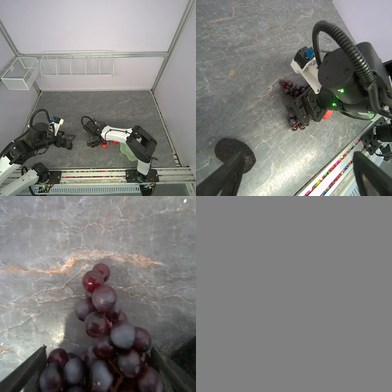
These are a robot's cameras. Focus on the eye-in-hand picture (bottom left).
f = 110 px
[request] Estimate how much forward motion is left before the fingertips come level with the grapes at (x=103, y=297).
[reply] Roughly 0.6 cm.
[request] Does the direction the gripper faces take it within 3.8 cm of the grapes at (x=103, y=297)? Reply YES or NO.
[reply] NO
